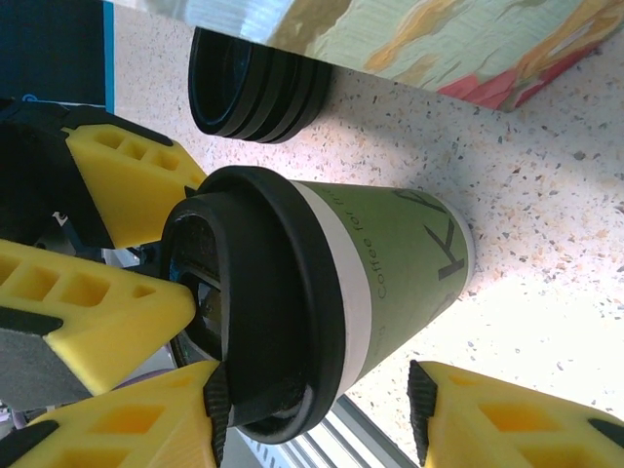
Question: Taking depth into account, what's the distance between the point at (156, 118) and the cup seen at (409, 253) (centimeters)? Format: JSON
Answer: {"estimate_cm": 40.3}

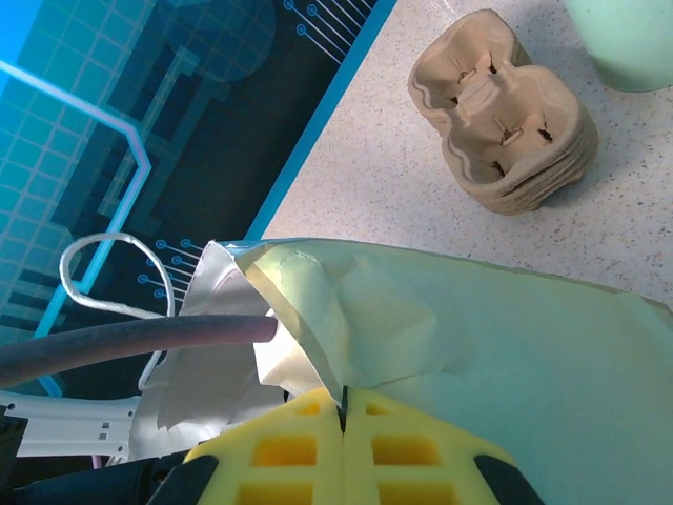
Question: Taking depth into account, what's the distance between the point at (319, 399) and the point at (201, 162) (centimeters)? Format: JSON
Answer: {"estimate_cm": 69.7}

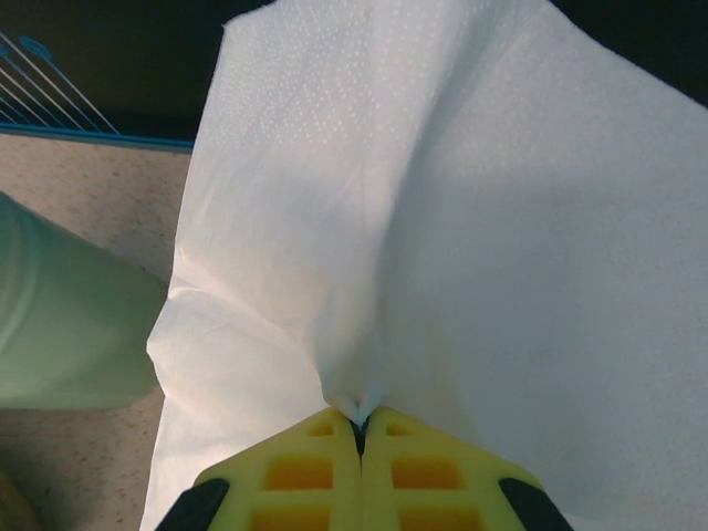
Question: Taking depth into account, what's the distance between the napkin seen at (443, 220) and the point at (59, 214) (centimeters)? Format: JSON
Answer: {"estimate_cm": 34.6}

